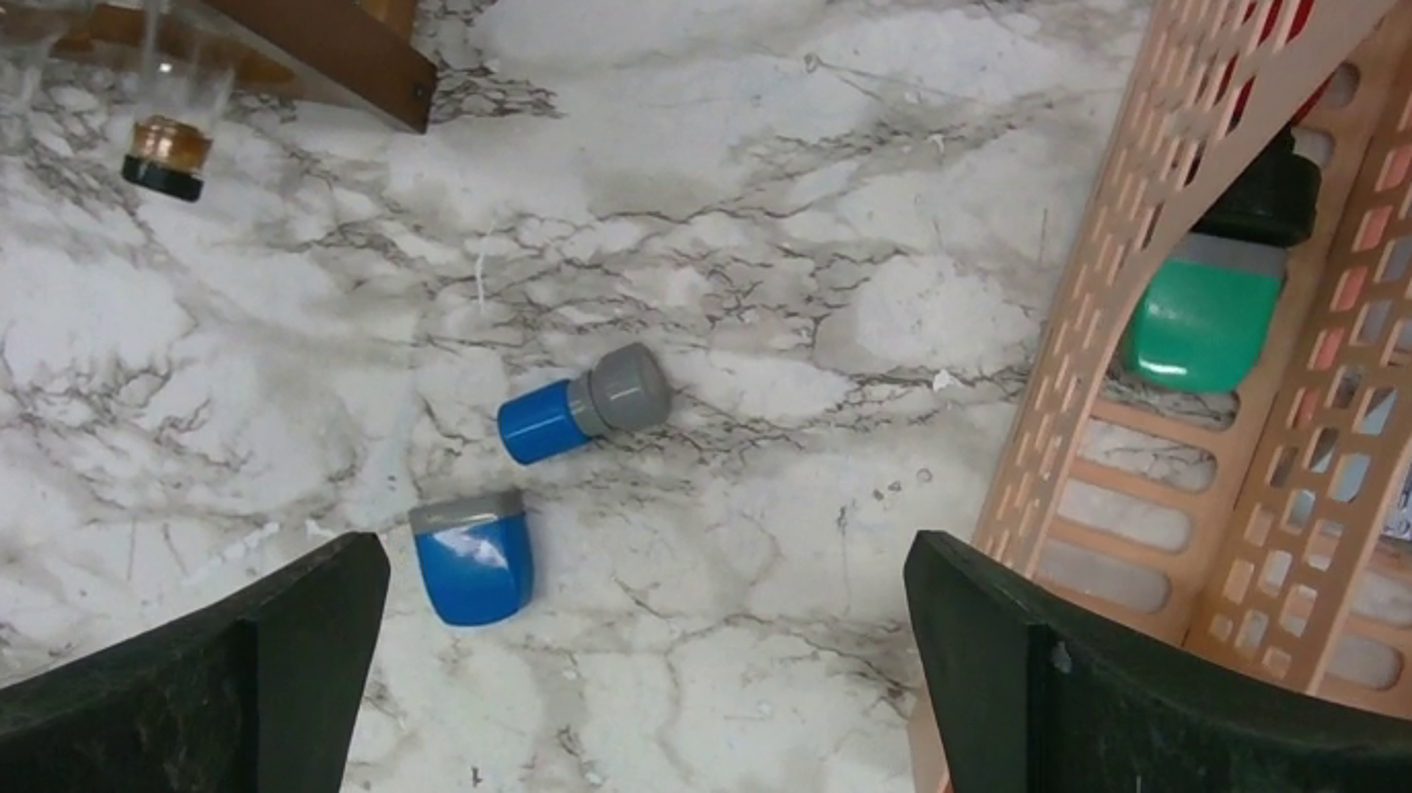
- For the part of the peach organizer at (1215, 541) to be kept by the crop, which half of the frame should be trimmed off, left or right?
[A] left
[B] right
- [A] left
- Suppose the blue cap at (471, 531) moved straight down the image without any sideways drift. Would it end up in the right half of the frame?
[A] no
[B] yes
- [A] no
